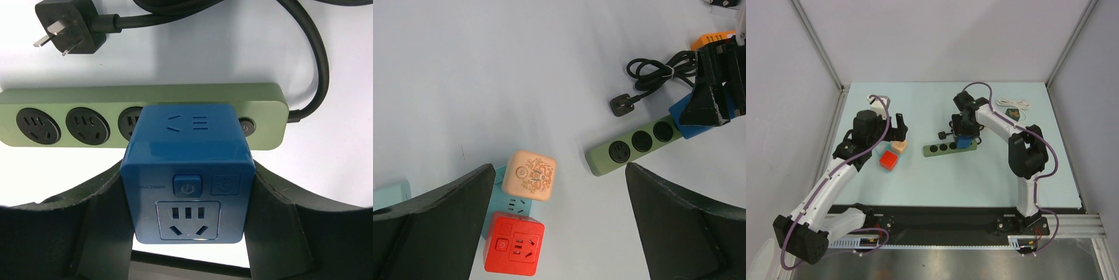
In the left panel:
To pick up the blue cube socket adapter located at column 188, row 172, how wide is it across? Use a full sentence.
The breadth of the blue cube socket adapter located at column 188, row 172 is about 5.7 centimeters.
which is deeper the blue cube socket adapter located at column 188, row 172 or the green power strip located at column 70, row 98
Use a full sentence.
Between the blue cube socket adapter located at column 188, row 172 and the green power strip located at column 70, row 98, the more distant from the lens is the green power strip.
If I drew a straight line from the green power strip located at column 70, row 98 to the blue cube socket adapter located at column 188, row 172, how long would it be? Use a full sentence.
From the green power strip located at column 70, row 98 to the blue cube socket adapter located at column 188, row 172 it is 11.5 centimeters.
